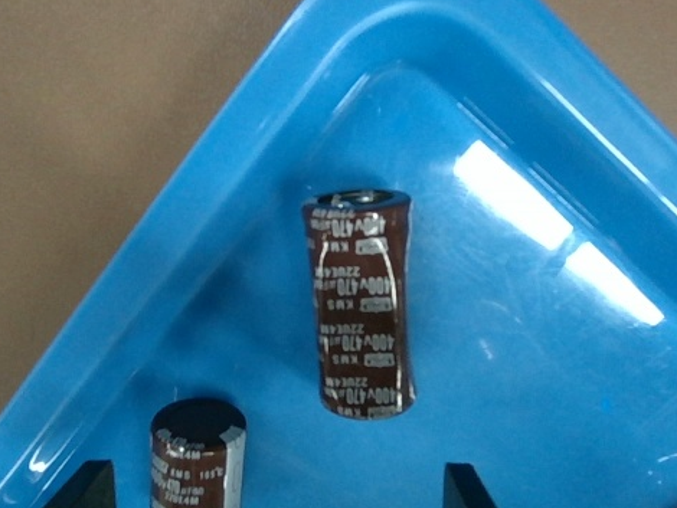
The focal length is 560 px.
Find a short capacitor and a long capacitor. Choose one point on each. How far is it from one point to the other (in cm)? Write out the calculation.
Short capacitor: at (193, 479), depth ≈ 16.6 cm
Long capacitor: at (360, 302), depth ≈ 14.9 cm
Offset across the image ≈ 7.2 cm
Depth offset = 16.6 - 14.9 = 1.7 cm
Total distance = √(offset across the image² + depth offset²) = √(7.2² + 1.7²) = 7.4 cm
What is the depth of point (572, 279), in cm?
17.6
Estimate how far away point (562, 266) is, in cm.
17.5
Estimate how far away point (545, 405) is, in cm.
19.1
